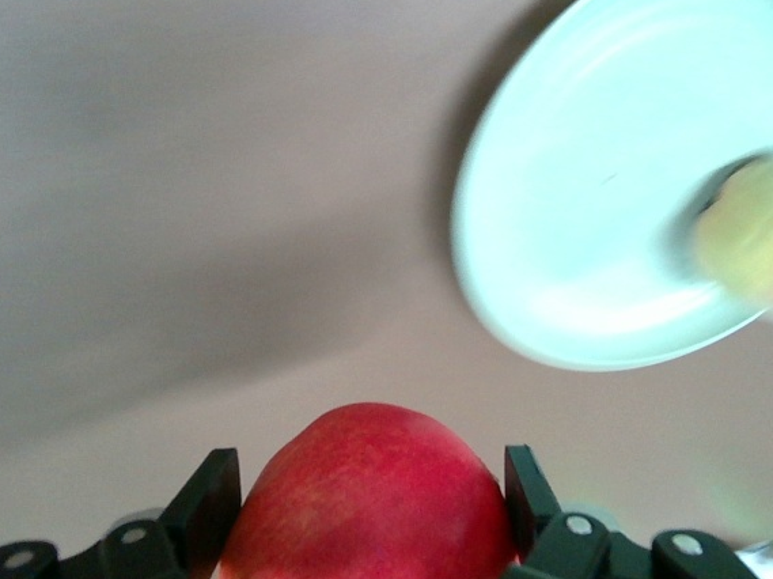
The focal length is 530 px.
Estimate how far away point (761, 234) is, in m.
0.244
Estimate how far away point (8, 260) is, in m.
0.244
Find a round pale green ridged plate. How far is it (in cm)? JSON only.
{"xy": [692, 64], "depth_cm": 23.8}
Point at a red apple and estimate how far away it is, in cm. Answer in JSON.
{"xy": [378, 502], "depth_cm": 11.5}
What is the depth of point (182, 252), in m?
0.255
